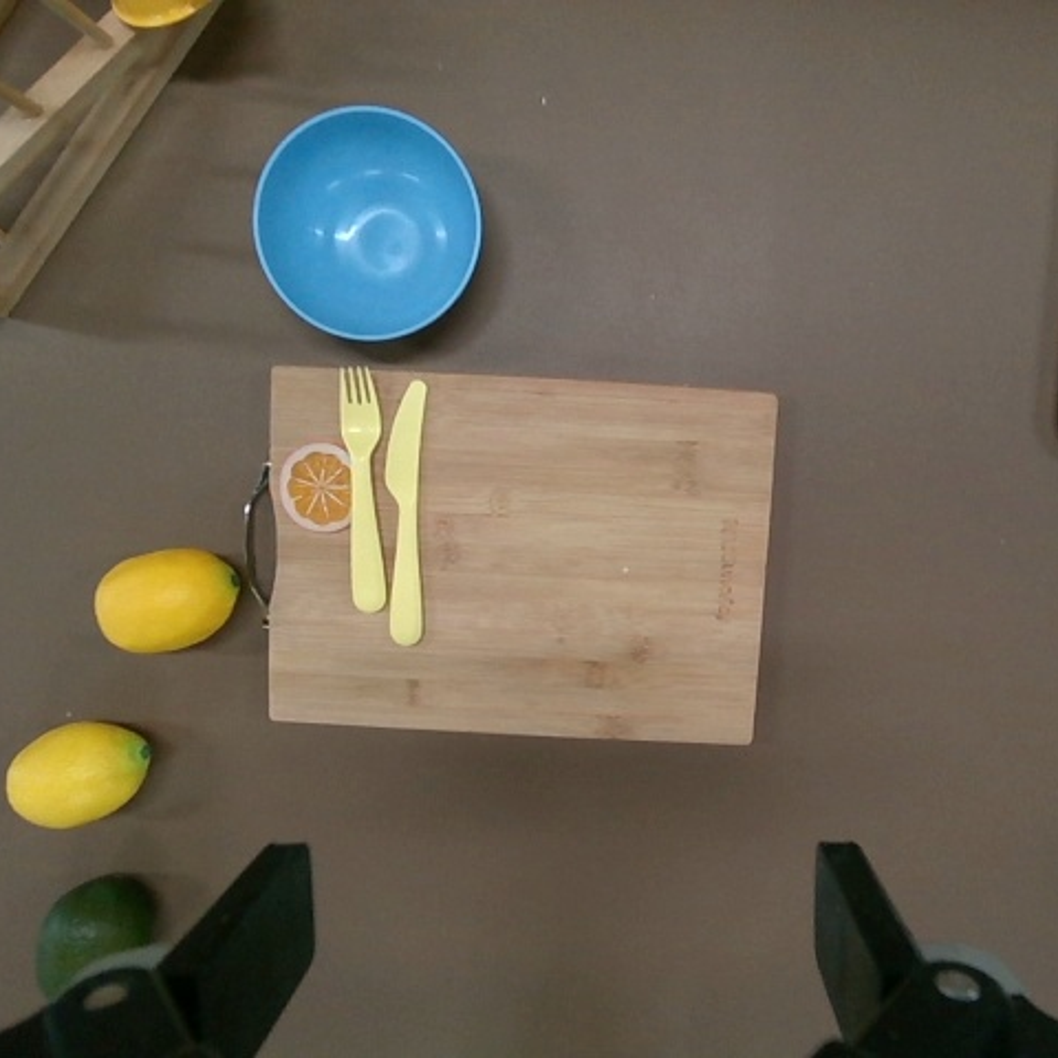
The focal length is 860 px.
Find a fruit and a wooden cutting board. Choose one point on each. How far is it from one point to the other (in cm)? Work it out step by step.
Fruit: pixel (164, 600), depth: about 53.0 cm
Wooden cutting board: pixel (596, 512), depth: about 56.4 cm
Difference across the image: about 27.4 cm
Depth difference = 56.4 - 53.0 = 3.4 cm
Straight-line distance = sqrt(difference across the image^2 + depth difference^2) = sqrt(27.4^2 + 3.4^2) = 27.6 cm
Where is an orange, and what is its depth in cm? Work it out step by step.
Position in the image: (316, 479)
Opposite edges: (315, 444), (315, 530)
Span in pixels = 530 - 444 = 86 px
Real span: about 5.6 cm
Depth = focal length * real span / span in pixels = 860 * 5.6 / 86 = 56.0 cm
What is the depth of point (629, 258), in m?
0.562
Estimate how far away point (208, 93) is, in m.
0.545
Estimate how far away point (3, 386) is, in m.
0.563
